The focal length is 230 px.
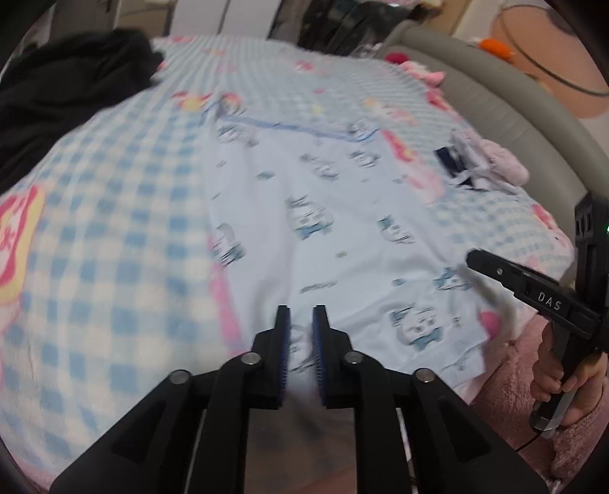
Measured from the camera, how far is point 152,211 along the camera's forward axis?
0.14 meters

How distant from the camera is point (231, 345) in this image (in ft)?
0.35

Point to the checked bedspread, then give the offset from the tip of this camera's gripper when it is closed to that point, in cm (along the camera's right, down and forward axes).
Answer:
[114, 235], offset (-11.6, -4.5, -1.6)

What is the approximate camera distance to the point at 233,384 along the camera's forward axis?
0.07 m

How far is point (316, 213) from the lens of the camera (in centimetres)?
19.0

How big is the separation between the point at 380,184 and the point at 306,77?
512mm

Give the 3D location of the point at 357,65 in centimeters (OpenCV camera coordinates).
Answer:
(26.3, -82.6, 76.8)

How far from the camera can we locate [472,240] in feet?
0.79

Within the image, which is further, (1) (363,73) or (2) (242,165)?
(1) (363,73)

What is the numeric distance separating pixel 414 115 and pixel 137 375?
2.571ft

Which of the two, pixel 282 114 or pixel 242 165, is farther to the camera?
pixel 282 114

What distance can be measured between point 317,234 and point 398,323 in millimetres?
90

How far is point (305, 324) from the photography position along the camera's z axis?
0.430 ft

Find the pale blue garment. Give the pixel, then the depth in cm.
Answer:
(324, 235), 17.8 cm

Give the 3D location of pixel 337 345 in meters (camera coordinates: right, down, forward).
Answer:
(0.015, 0.037, 0.086)

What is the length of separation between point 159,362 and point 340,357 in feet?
0.27

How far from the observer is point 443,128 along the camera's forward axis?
1.742ft

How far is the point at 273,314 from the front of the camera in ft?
0.42

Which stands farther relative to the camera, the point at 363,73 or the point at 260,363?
the point at 363,73
